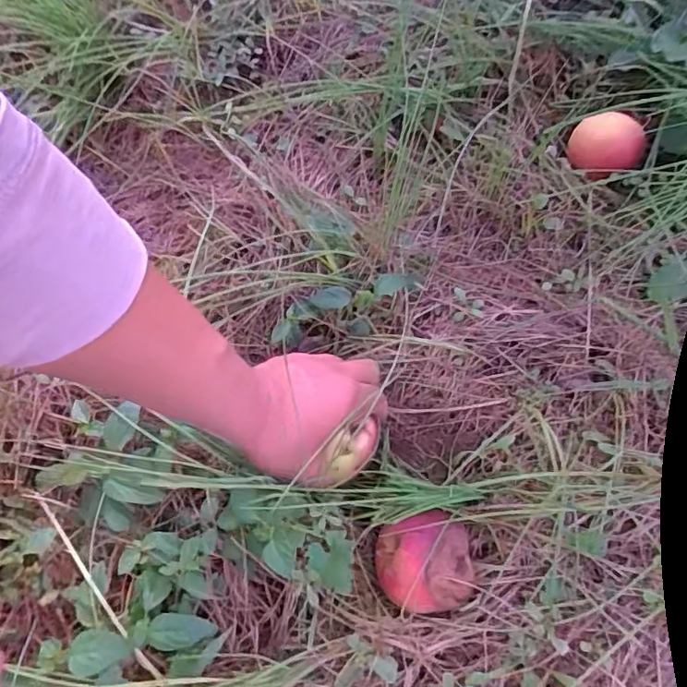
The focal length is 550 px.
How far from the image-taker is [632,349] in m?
0.506

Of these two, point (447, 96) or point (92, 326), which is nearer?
point (92, 326)

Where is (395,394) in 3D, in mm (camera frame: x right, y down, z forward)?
(50, 49, 535)

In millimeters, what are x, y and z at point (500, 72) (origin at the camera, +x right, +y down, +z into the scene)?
(164, -284, 581)

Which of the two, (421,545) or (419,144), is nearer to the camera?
(421,545)

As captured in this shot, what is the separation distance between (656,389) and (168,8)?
693 millimetres

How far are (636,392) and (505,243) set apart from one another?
0.198 metres

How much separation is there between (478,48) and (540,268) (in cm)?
23.9

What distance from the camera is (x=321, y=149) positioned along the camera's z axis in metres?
0.644

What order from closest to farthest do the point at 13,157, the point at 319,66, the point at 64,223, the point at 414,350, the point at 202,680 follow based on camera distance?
the point at 13,157
the point at 64,223
the point at 202,680
the point at 414,350
the point at 319,66

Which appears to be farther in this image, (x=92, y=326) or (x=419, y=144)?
(x=419, y=144)

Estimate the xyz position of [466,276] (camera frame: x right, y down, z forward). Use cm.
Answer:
(12.3, -6.7, 55.4)

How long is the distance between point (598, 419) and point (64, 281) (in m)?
0.431

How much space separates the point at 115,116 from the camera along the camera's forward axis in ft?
2.192

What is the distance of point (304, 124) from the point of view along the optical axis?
2.083ft

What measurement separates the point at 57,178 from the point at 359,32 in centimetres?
51.8

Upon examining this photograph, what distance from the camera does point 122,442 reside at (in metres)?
0.457

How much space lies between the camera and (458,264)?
555mm

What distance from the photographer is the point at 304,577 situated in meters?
0.394

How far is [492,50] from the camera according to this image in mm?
577

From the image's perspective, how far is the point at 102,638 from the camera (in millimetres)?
377

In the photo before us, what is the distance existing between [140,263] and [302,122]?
0.410m

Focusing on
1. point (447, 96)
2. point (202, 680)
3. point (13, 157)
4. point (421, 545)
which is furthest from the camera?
point (447, 96)
